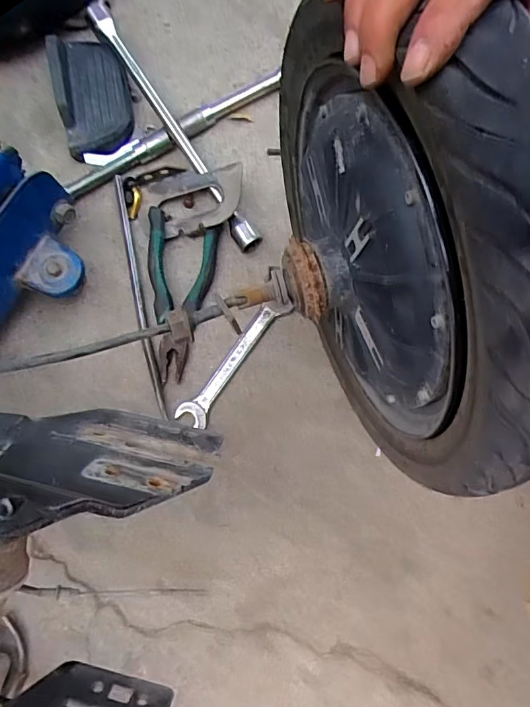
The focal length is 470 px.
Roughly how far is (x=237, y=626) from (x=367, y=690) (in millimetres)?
136

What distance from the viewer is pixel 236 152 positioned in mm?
555

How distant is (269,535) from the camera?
1.561ft

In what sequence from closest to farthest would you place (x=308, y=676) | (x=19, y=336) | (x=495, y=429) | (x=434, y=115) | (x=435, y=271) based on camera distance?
1. (x=434, y=115)
2. (x=495, y=429)
3. (x=435, y=271)
4. (x=308, y=676)
5. (x=19, y=336)

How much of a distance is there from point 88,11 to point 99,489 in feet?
1.890

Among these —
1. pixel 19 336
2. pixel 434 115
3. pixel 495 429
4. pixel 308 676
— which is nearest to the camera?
pixel 434 115

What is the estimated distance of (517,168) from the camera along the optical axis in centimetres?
17.4

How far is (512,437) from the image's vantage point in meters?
0.221

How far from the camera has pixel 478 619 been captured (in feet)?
1.494

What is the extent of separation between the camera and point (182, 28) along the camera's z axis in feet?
1.891

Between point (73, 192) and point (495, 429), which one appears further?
point (73, 192)

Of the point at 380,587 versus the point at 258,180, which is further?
the point at 258,180

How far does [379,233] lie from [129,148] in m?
0.393

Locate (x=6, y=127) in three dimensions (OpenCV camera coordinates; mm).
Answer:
(-306, -267, 550)

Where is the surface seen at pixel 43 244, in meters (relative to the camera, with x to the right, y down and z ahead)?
(-0.225, -0.111, 0.474)

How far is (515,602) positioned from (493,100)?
47.4 centimetres

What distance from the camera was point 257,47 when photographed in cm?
56.2

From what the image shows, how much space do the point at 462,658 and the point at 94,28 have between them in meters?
0.775

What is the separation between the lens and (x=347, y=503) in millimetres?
483

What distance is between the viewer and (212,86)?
555 mm

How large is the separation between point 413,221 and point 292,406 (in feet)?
0.951

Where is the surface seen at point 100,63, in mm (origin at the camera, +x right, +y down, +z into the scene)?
(-190, -335, 537)

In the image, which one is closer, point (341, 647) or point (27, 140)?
point (341, 647)
